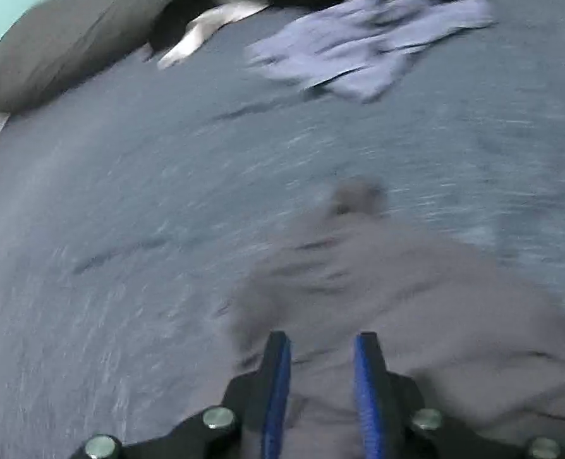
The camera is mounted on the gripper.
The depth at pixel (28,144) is 71.4cm.
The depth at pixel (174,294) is 27.8cm.
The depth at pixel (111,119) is 55.6cm.
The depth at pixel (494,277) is 17.9cm.
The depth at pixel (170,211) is 34.2cm.
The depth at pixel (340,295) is 21.1cm.
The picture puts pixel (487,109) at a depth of 28.7cm.
